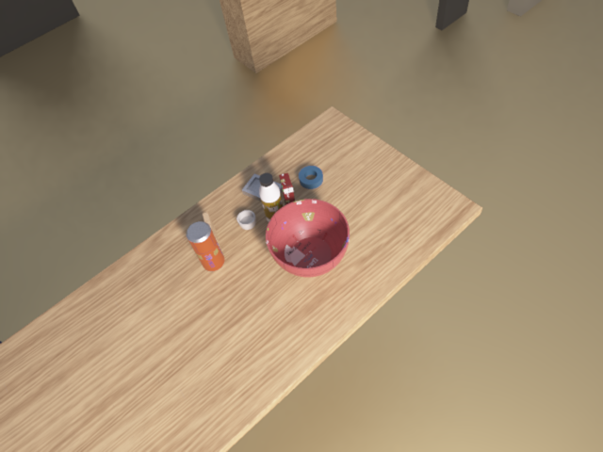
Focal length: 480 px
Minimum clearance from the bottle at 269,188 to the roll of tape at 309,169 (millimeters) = 84
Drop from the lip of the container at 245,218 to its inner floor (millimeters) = 17
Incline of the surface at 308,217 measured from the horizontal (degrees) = 66
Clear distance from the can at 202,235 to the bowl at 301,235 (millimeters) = 110
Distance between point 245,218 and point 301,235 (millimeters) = 151
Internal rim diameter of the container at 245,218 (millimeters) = 38
